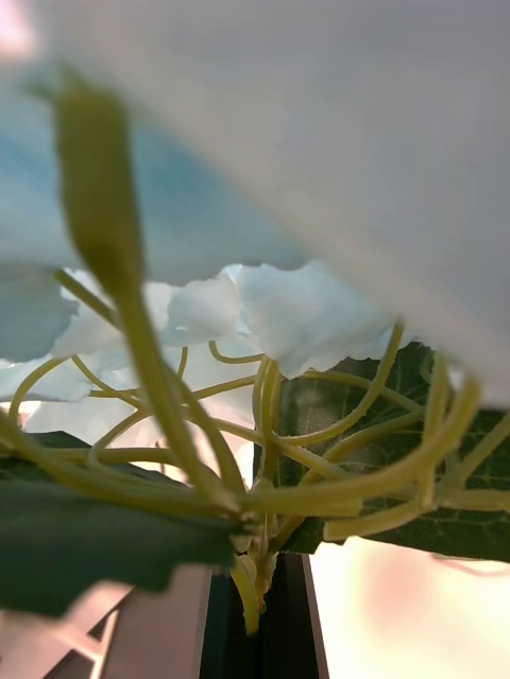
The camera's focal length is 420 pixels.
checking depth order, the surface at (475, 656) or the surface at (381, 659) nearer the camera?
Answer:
It looks like the surface at (475, 656) is nearer.
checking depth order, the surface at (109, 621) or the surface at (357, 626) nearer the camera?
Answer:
It looks like the surface at (357, 626) is nearer.
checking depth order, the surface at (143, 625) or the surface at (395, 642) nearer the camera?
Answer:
It looks like the surface at (395, 642) is nearer.
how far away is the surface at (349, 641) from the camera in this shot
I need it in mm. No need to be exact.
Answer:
Approximately 466 mm.
